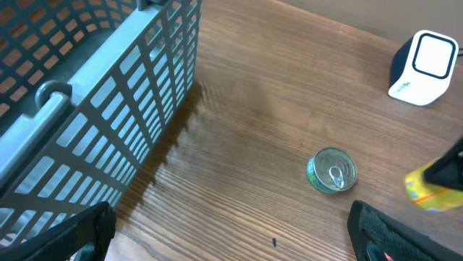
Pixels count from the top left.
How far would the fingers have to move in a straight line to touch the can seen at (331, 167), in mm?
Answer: 341
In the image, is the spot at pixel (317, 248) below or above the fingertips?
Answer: below
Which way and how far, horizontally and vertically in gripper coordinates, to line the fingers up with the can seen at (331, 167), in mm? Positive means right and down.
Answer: [167, 155]
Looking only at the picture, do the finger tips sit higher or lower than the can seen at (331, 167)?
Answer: lower
